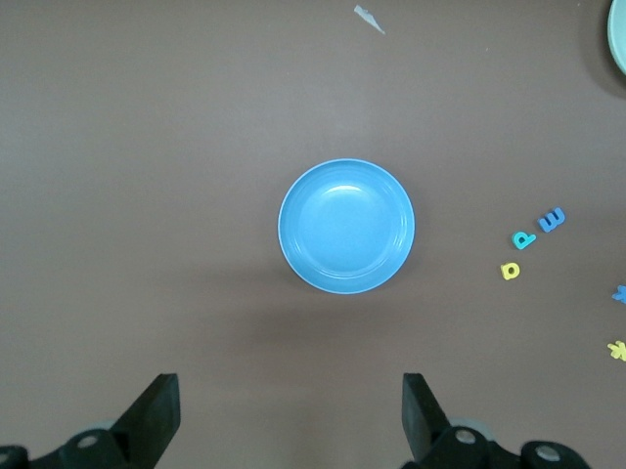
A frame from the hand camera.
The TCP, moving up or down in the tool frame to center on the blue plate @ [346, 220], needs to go 0.054m up.
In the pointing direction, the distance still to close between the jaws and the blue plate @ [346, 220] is 0.406m.
